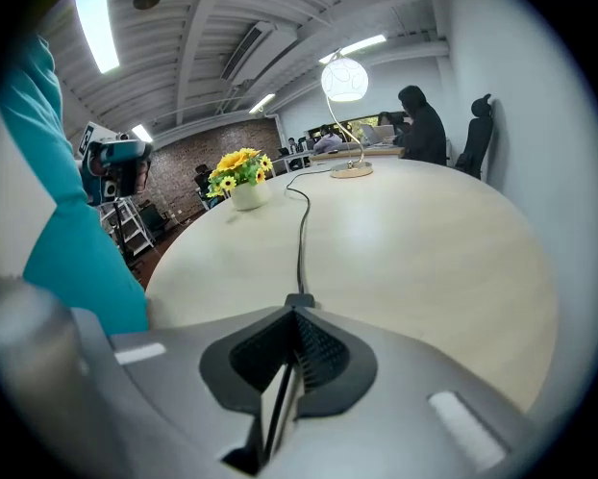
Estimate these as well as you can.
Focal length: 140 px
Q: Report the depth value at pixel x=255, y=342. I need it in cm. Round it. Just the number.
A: 7
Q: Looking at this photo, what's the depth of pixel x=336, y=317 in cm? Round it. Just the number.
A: 9
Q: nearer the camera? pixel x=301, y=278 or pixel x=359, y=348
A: pixel x=359, y=348
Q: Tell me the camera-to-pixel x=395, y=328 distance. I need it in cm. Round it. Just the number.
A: 10
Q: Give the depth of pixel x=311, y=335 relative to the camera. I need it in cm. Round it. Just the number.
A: 9
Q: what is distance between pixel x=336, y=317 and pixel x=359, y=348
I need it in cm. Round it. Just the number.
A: 4
